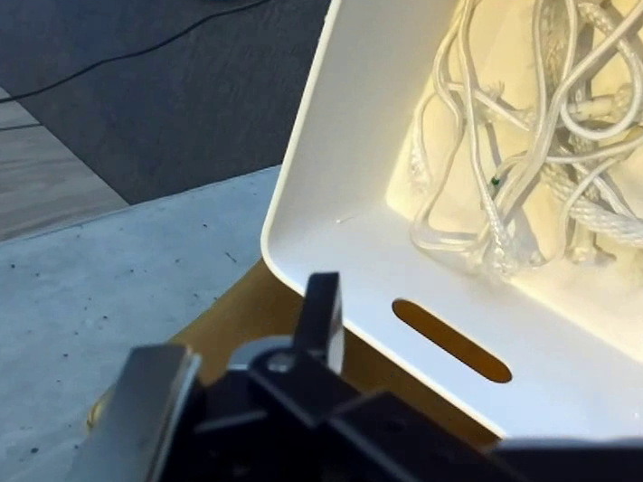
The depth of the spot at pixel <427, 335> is 0.477 metres.
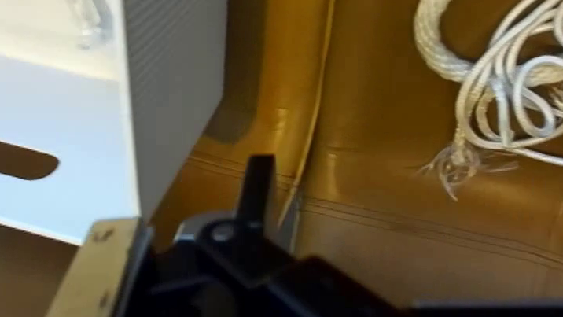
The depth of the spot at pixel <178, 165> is 0.399 metres.
